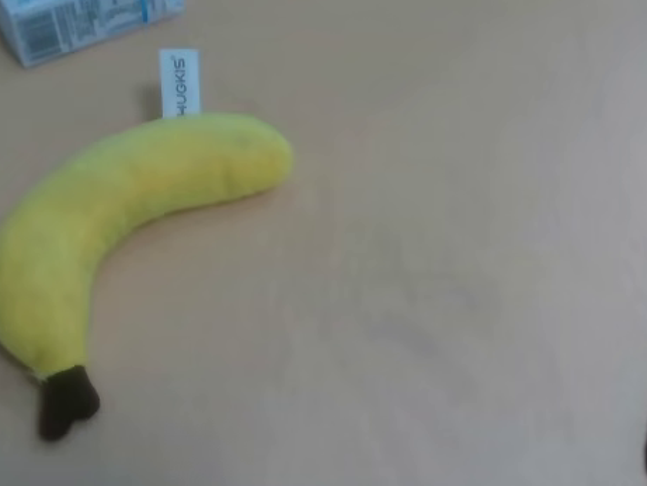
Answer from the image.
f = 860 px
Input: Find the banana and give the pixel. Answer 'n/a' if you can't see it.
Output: x=107, y=225
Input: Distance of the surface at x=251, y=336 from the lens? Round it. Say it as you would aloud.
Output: Forty centimetres
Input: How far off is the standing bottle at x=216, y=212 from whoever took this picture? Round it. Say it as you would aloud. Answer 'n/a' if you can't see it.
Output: n/a
